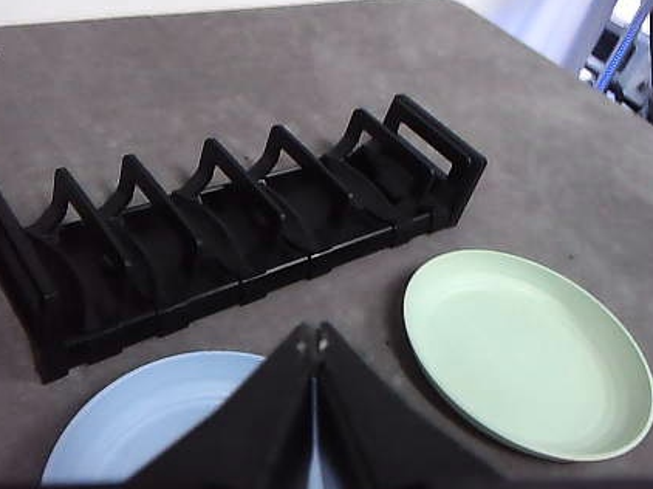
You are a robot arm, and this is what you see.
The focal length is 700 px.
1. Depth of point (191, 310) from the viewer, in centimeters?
49.4 cm
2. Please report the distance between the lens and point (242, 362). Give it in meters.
0.460 m
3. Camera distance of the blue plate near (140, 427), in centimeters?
42.8 cm
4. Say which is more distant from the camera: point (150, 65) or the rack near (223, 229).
point (150, 65)
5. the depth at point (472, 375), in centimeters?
53.4 cm
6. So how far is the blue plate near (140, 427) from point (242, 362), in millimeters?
73 mm
